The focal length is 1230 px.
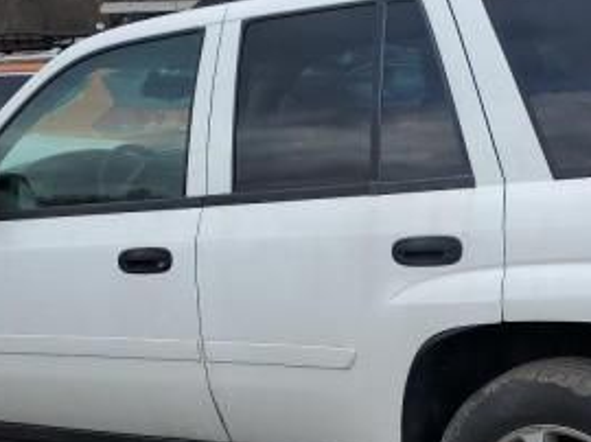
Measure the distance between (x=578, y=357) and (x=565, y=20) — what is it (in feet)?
3.09

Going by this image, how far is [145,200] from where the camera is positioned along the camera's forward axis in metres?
4.07

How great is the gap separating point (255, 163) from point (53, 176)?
0.88 metres

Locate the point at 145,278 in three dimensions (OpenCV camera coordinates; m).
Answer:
(-0.48, 0.19, 3.98)

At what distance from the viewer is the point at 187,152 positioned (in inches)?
157

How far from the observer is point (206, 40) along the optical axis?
4.08 metres

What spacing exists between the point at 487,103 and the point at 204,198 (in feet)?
3.22

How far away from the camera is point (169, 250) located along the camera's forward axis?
12.9ft

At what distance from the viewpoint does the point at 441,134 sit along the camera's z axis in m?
3.53

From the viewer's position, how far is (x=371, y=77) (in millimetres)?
3706

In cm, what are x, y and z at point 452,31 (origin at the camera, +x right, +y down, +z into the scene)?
(45, -54, 355)

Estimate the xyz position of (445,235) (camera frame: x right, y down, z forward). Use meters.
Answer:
(0.42, 0.04, 3.41)

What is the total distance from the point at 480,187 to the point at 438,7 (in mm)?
570

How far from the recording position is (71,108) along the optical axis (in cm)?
441

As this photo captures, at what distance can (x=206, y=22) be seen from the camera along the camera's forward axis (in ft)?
13.4

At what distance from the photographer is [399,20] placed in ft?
12.1

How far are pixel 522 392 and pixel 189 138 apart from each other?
4.52ft

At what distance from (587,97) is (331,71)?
833mm
